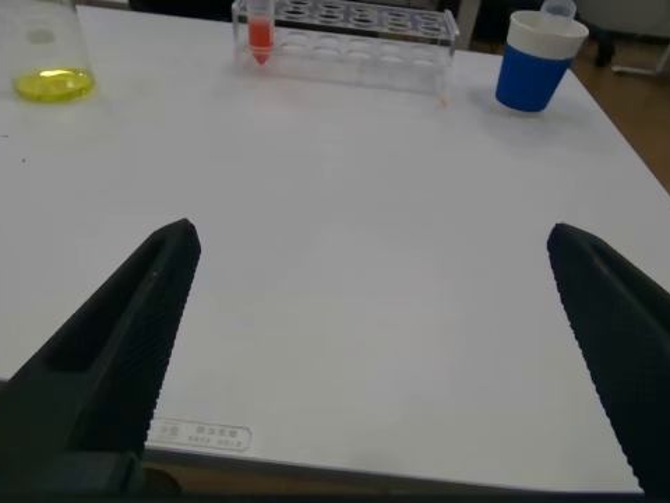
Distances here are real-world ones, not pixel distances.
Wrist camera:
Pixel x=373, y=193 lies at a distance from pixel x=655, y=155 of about 212cm.
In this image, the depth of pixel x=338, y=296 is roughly 29cm.
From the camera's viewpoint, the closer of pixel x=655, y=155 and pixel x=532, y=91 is pixel x=532, y=91.
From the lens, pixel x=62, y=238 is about 30cm away.
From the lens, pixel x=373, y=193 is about 37cm away.
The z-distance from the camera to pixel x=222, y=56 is 54cm.
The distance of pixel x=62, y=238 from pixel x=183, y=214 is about 8cm.
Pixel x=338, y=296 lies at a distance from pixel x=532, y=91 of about 34cm.
